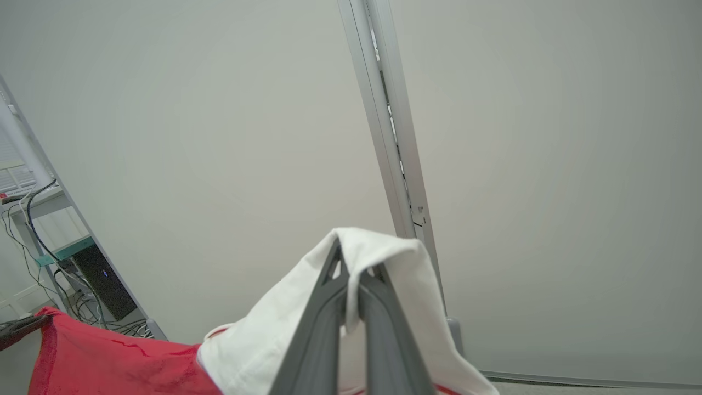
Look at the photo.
The surface at column 644, row 277 is how far from the camera, in centimeters? Return JSON. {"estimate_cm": 41.3}
Range to the metal rack at column 52, row 204, in centimeters? Return JSON. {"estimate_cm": 87.3}
i need the depth for the surface at column 215, row 154
Use centimeters. Return JSON. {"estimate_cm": 60.3}
am i right that the surface at column 434, row 220 is further from camera than the surface at column 124, row 271
Return JSON. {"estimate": false}
The surface at column 620, row 120 — depth, in centimeters? Return JSON. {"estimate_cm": 35.5}
What distance separates the surface at column 84, row 16 from the camera, in centimeters? Return JSON. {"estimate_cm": 56.9}
What's the straight distance from the metal rack at column 52, row 204 over to the surface at column 215, row 154, in centimeters? Return JSON. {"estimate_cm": 76.6}
What is the direct line distance between the surface at column 124, row 271 and the surface at column 239, row 63, in centimeters? Return JSON. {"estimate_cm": 89.0}
